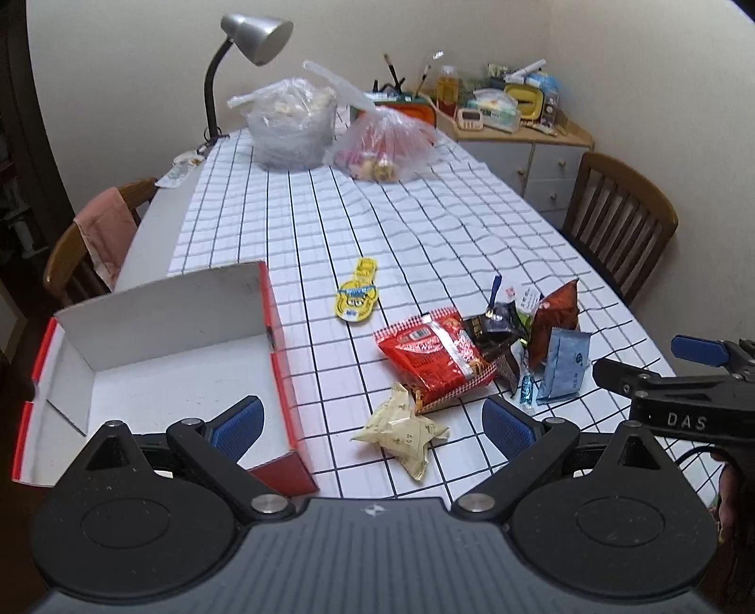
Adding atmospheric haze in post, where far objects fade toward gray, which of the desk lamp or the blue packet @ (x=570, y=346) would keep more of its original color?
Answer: The blue packet.
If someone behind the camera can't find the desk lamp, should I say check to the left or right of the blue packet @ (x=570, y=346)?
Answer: Left.
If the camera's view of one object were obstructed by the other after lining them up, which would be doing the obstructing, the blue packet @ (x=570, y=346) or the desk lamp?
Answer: The blue packet.
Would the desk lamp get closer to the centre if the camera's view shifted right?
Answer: No.
